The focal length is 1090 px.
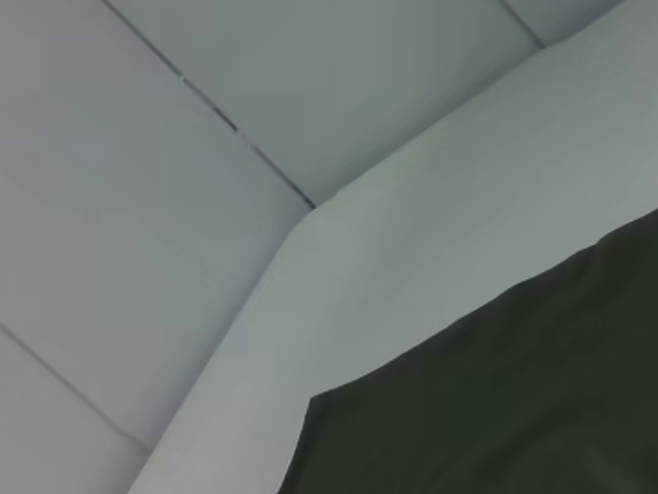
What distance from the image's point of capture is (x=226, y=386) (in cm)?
103.0

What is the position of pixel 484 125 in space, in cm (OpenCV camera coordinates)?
(14.3, -11.2, 99.7)

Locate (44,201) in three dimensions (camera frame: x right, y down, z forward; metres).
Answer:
(-0.283, -0.046, 1.091)

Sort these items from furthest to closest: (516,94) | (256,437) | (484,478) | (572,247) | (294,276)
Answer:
(294,276) > (516,94) > (256,437) > (572,247) > (484,478)

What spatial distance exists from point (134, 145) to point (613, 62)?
1.784 ft

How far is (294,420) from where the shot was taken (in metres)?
0.819

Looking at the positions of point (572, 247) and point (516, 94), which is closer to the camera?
point (572, 247)

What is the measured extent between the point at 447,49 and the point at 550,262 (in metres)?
0.449

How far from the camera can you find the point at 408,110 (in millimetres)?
1146

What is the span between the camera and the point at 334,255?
3.510 feet

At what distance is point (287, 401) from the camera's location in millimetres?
868

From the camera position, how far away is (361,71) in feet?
3.711

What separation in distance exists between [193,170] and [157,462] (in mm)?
344

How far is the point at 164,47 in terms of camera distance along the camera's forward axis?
121.6 centimetres

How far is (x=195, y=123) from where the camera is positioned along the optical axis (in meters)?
1.238

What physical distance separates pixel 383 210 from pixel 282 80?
0.722 feet

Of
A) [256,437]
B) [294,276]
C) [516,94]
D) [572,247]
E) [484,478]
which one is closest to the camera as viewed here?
[484,478]

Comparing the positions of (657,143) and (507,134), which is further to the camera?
(507,134)

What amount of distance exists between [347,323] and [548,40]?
1.129ft

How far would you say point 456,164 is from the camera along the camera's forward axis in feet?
3.190

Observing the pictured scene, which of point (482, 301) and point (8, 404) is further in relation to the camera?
point (8, 404)

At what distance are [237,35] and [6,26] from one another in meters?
0.236

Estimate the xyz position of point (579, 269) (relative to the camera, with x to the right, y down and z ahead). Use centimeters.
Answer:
(14.5, 1.3, 63.2)
